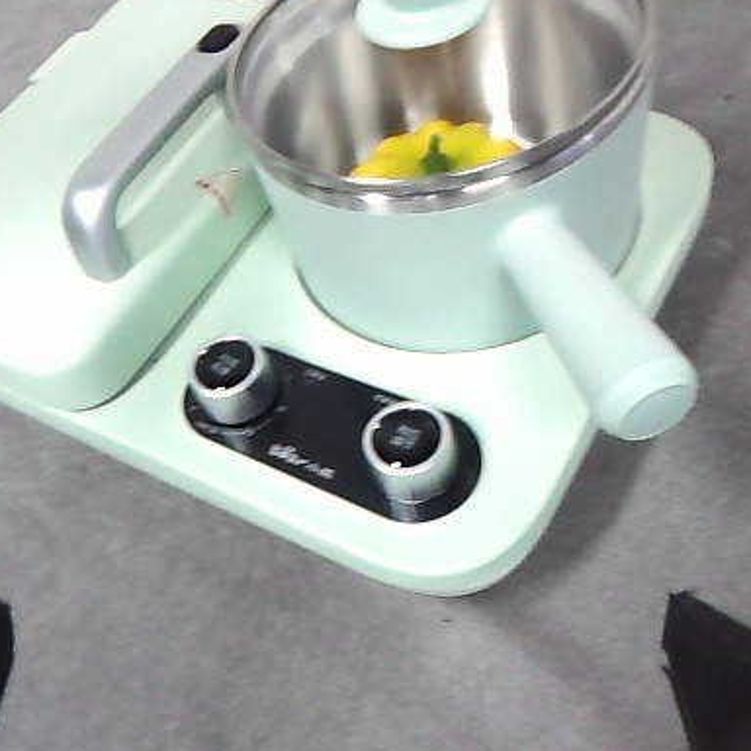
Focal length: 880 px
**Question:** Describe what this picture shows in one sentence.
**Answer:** A mint-green kitchen appliance with two control knobs, a silver-handled cover and a pot holding a yellow item sits on a grey surface.

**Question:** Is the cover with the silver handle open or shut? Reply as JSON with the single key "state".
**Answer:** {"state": "shut"}

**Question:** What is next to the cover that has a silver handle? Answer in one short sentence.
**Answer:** A mint-green pot with a long handle is next to it.

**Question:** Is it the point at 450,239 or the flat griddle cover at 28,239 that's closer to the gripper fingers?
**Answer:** the point at 450,239

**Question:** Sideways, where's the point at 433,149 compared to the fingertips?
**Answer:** right 1.5 in

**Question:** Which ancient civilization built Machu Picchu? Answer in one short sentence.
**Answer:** The Inca built Machu Picchu.

